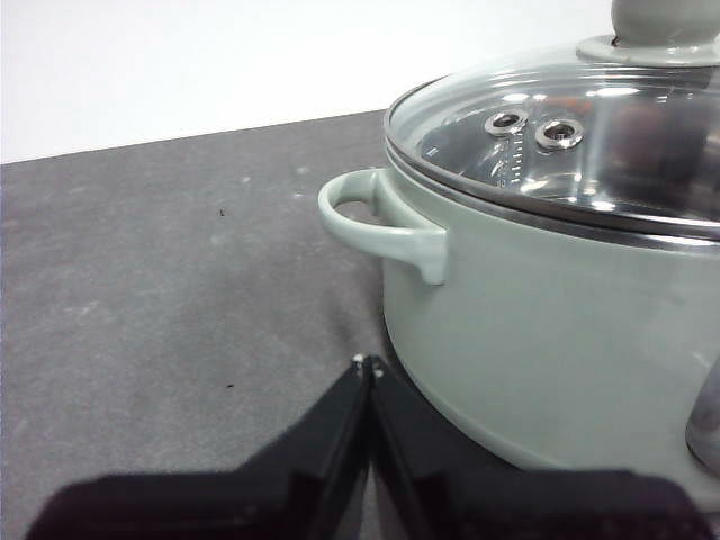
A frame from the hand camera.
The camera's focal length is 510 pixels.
- What's the spatial distance between the surface at (173,23) and the surface at (156,23)? No need to be exact.
- Approximately 2 cm
- between the surface at (156,23) and the surface at (444,176) which is further from camera
- The surface at (156,23)
- With the surface at (416,190) as zero, what's the depth of the surface at (173,23)? No need to be exact.
- Approximately 45 cm
- what is distance of the surface at (503,42) to the camera
No need to be exact.
- Approximately 79 cm
- Depth of the surface at (123,135) minus depth of the surface at (165,452)? No need to be exact.
- Approximately 44 cm
- Distance of the surface at (503,42) relative to the surface at (416,190)? No need to be exact.
- Approximately 69 cm
